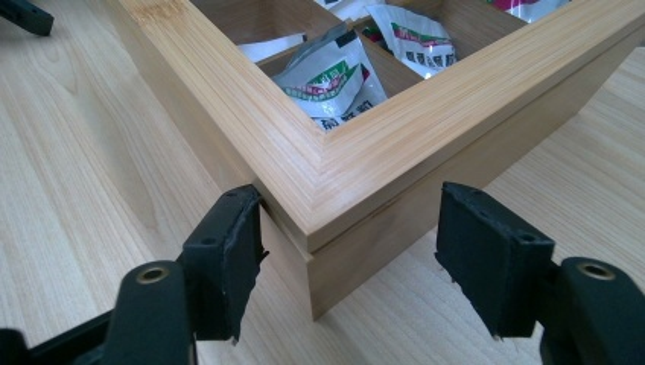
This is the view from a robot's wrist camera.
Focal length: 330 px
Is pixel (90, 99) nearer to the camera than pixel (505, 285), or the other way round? Pixel (505, 285)
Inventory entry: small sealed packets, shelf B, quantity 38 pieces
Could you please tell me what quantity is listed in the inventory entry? 38 pieces
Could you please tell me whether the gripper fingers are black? Yes, they are black.
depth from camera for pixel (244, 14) 18.9 centimetres
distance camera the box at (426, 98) 10.6 centimetres
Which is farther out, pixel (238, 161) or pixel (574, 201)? Pixel (574, 201)
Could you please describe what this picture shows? Two black gripper fingers are positioned on either side of the corner of a wooden box with compartments holding small packets, resting on a light wood-grain surface.
